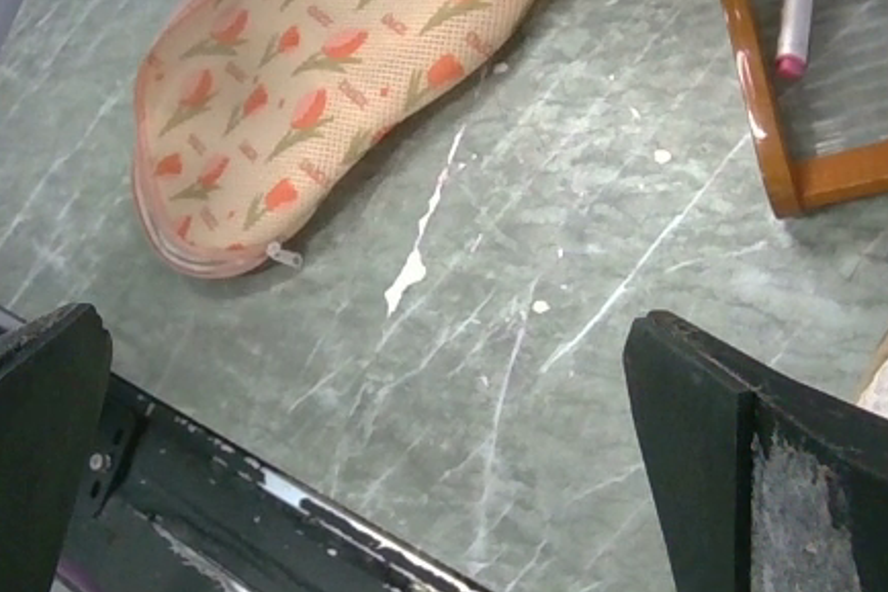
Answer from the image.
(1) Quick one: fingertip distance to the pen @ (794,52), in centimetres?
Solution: The gap from the gripper tips to the pen @ (794,52) is around 31.2 centimetres.
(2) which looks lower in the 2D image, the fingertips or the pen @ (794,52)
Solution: In the 2D image, the fingertips appear lower than the pen @ (794,52).
